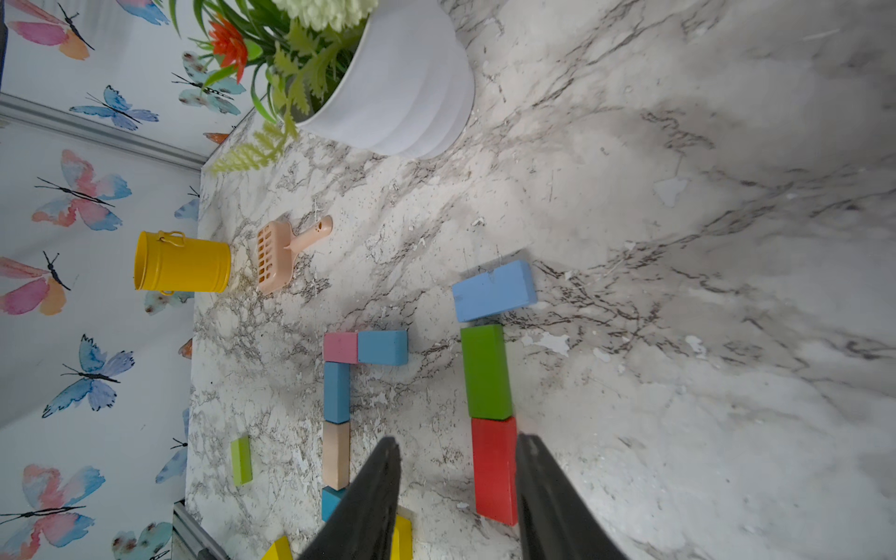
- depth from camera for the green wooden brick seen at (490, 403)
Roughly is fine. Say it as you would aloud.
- Two hundred nineteen millimetres.
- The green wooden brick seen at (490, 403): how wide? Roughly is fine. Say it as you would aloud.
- Thirty-two millimetres.
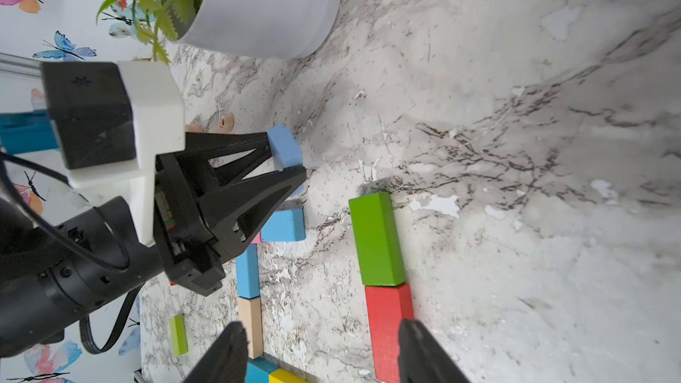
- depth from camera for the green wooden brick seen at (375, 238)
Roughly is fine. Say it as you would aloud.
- Two hundred seven millimetres.
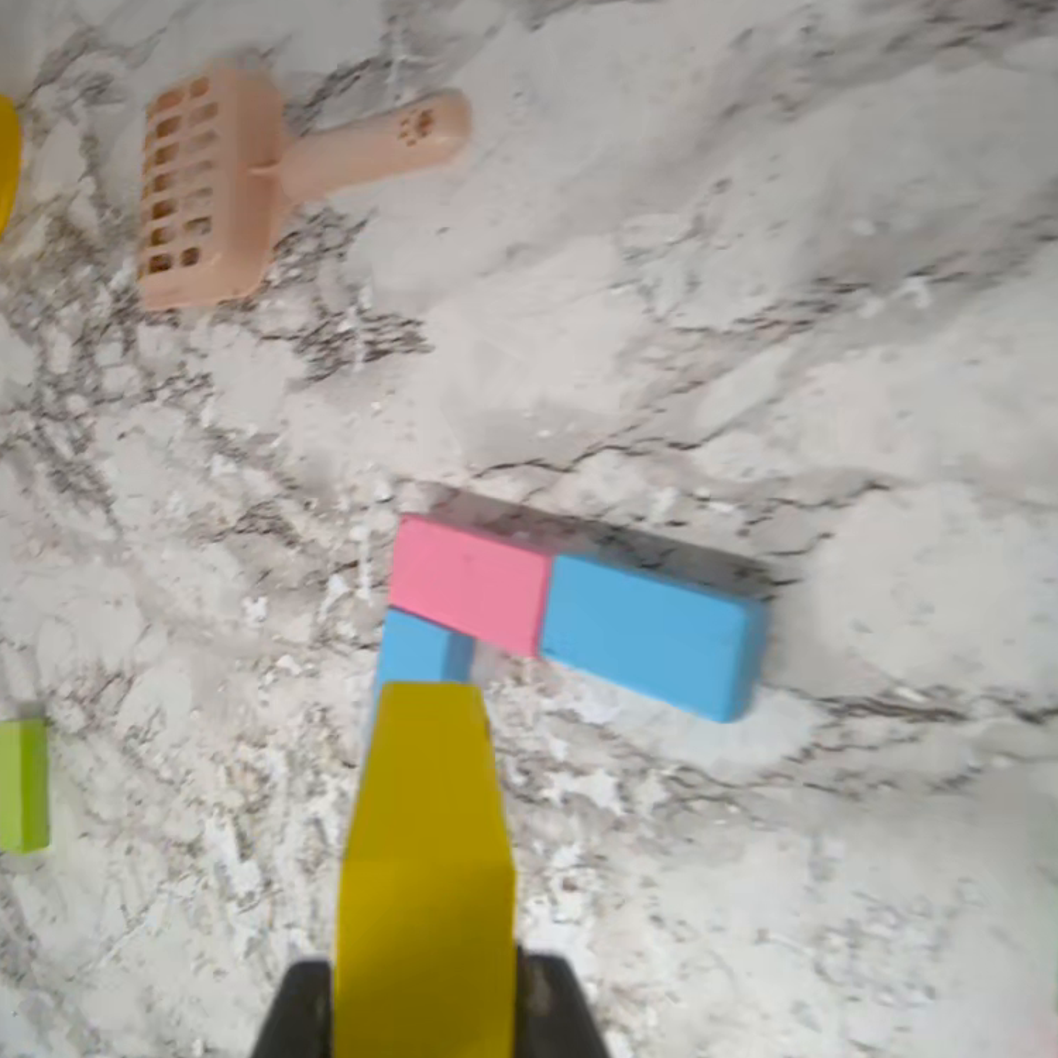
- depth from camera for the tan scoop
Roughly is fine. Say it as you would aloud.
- Three hundred sixty-nine millimetres.
